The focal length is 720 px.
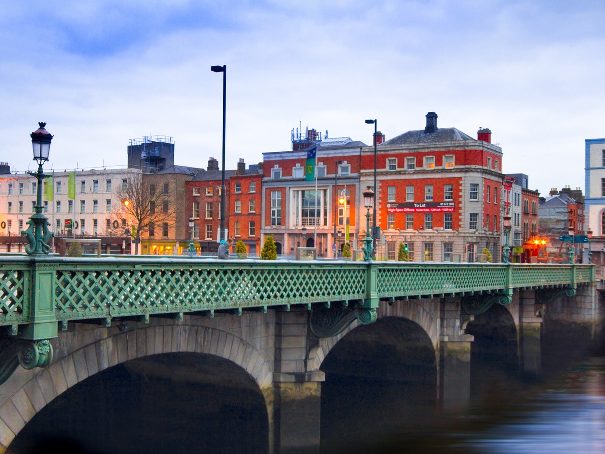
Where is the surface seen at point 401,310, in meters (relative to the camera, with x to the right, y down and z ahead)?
(3.66, 3.09, 26.78)

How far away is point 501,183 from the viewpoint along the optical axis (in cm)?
7701

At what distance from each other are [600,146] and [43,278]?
64.8 metres

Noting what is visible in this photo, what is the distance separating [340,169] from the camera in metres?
78.8

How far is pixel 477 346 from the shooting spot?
145 ft

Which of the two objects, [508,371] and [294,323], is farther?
[508,371]

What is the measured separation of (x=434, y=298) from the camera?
3005 centimetres

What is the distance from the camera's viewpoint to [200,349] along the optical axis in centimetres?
1638

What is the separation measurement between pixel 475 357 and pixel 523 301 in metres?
4.38

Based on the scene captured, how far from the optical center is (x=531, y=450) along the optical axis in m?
23.4

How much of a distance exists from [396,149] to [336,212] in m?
9.08

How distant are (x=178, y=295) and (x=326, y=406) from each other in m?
18.1

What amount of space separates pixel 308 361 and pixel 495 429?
9298 mm

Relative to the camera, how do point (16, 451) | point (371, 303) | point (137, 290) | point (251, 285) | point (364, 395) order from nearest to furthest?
1. point (137, 290)
2. point (251, 285)
3. point (371, 303)
4. point (16, 451)
5. point (364, 395)

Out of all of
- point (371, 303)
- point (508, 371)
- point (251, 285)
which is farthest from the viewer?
point (508, 371)

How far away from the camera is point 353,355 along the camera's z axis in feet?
117

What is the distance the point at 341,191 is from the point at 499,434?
53385 millimetres

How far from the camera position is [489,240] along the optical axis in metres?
73.1

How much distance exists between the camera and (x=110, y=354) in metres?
13.9

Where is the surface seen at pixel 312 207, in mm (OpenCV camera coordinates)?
(1078, -2109, 79850)

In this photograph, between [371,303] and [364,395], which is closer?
[371,303]

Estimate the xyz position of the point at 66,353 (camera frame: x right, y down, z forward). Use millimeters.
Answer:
(-4259, 2275, 12993)

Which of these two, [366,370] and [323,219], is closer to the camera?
[366,370]
